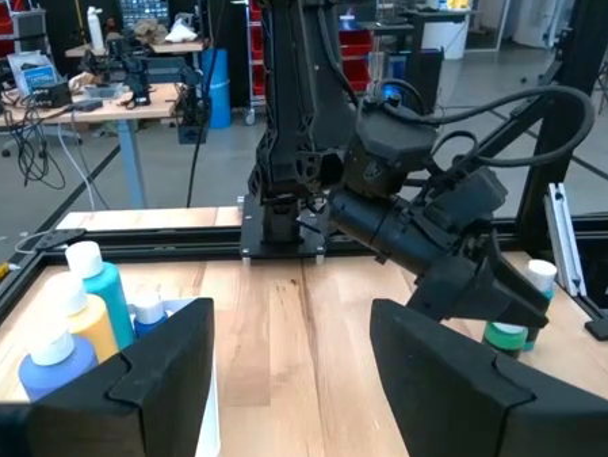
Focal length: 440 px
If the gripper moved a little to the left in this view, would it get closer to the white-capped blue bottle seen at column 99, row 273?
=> yes
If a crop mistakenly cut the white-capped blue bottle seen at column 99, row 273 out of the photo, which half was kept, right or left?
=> right
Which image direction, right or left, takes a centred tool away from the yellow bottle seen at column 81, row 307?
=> right
